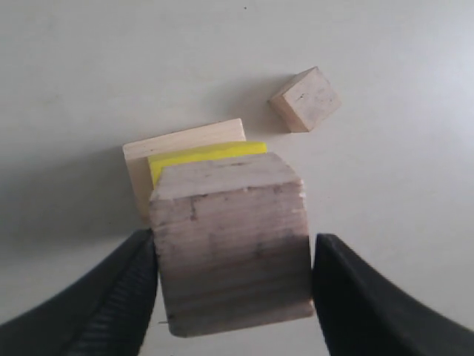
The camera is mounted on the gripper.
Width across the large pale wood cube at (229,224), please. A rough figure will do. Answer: 0.04 meters
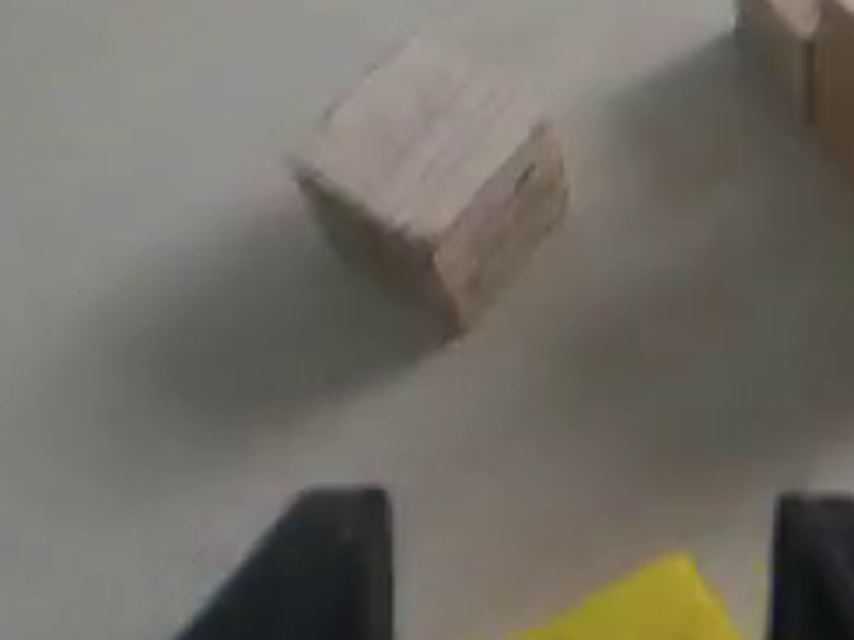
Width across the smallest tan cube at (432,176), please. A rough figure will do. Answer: 0.06 meters
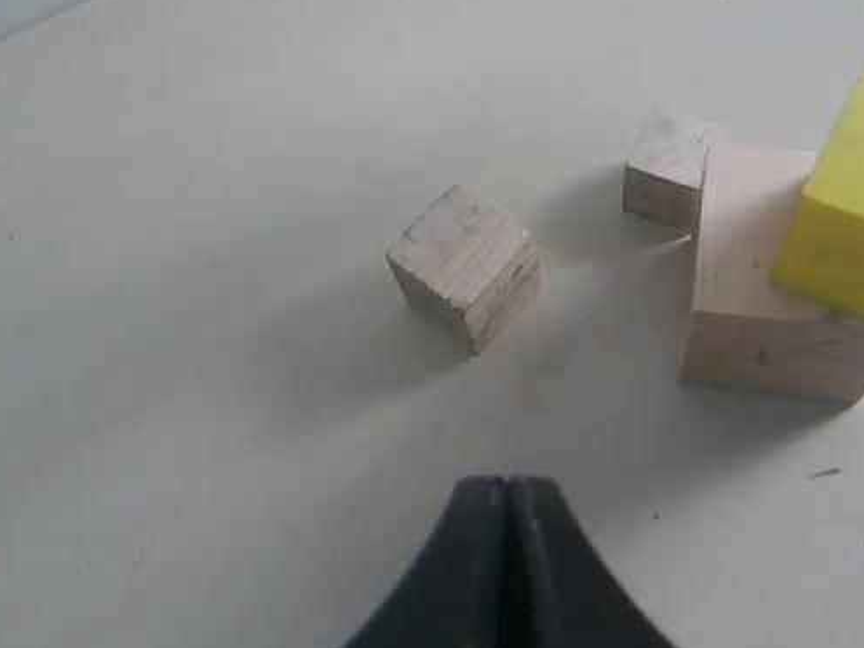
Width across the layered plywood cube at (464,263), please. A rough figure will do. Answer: 0.06 meters
